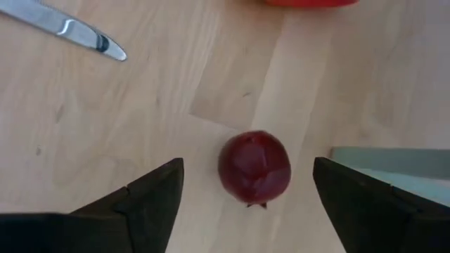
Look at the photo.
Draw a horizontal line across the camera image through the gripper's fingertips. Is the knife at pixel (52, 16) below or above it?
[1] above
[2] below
1
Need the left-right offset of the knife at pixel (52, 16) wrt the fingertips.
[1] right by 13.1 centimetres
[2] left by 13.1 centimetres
2
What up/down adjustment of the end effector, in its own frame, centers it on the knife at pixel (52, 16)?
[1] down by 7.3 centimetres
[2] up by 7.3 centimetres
2
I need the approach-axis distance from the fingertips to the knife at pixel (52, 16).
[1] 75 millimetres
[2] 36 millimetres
1
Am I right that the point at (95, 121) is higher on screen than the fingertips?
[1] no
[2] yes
2
